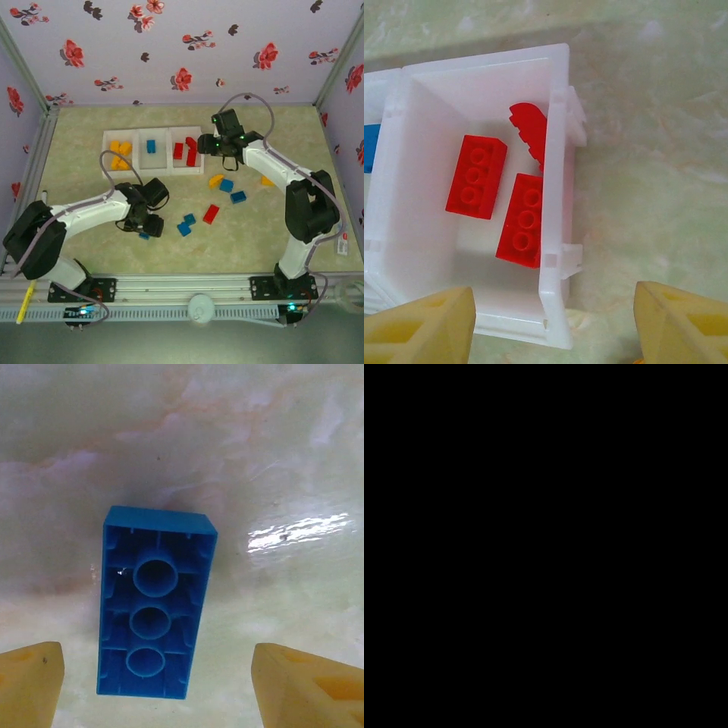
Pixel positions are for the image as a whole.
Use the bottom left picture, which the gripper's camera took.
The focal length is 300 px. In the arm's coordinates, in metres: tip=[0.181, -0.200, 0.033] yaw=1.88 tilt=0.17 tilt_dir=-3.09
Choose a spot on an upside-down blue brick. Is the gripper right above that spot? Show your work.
Upside-down blue brick: at (154, 607)
Where the gripper would land: (156, 634)
Offset right in the image: about -0.001 m
Offset up in the image: about 0.011 m
Image right, in the arm's axes = (cos(yaw), sin(yaw)) = (cos(1.88), sin(1.88)) = (-0.304, 0.953)
Image up, in the arm's axes = (-sin(yaw), cos(yaw)) = (-0.953, -0.304)
Move = offset right * image right + offset up * image up = -0.001 * (-0.304, 0.953) + 0.011 * (-0.953, -0.304) = (-0.010, -0.004) m
Goal = tip + move = (0.181, -0.200) + (-0.010, -0.004) = (0.171, -0.204) m
Distance to move = sqrt((-0.010)^2 + (-0.004)^2) = 0.011 m
Lined up (within 0.02 m)? 0.011 < 0.02, so yes
